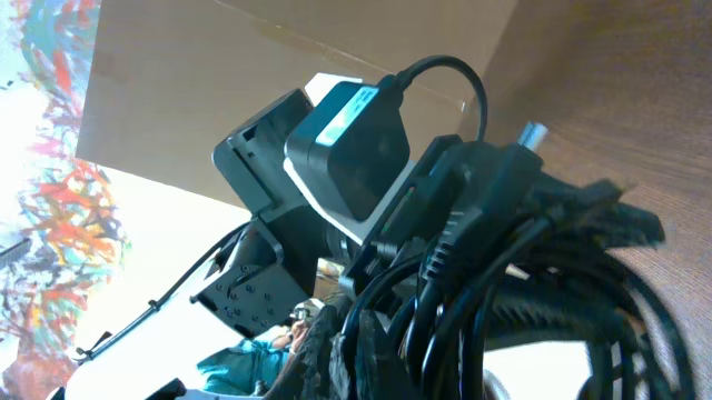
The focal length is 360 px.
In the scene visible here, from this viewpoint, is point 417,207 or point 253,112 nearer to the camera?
point 417,207

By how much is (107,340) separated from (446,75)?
0.720 metres

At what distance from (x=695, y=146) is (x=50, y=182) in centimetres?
352.8

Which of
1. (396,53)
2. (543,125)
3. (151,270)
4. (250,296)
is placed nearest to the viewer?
(250,296)

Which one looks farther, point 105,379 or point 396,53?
point 396,53

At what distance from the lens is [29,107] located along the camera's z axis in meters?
2.460

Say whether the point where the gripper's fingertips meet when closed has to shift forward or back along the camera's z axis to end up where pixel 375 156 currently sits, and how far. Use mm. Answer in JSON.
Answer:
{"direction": "forward", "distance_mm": 55}

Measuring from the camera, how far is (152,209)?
2864 mm

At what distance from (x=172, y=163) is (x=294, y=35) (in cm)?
37.7

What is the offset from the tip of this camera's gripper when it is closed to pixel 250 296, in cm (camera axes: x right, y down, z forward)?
(-7.0, 3.3, 15.4)

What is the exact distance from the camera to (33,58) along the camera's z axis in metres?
2.335

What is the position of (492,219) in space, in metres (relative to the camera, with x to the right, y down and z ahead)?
(0.047, 0.007, 0.121)

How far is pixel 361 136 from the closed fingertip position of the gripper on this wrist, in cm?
7.3

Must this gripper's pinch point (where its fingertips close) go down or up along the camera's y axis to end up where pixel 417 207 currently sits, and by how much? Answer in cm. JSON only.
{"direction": "up", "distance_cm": 3.1}

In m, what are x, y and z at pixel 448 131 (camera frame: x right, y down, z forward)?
(0.214, -0.149, 0.803)

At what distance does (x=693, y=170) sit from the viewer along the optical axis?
1.000 ft

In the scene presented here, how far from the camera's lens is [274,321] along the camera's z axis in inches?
10.18

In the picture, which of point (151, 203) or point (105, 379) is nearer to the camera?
point (105, 379)

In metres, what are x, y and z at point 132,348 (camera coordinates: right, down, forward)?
(-0.176, 0.120, 0.287)

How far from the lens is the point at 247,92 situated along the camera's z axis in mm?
744

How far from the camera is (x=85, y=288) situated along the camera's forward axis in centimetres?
309.3

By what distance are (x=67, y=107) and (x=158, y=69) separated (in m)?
2.405

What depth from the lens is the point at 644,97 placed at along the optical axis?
0.374 meters

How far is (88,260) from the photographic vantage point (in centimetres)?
299.9

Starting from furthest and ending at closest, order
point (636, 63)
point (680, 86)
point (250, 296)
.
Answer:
1. point (636, 63)
2. point (680, 86)
3. point (250, 296)

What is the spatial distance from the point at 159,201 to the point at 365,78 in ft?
8.584

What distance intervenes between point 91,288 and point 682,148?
12.688 ft
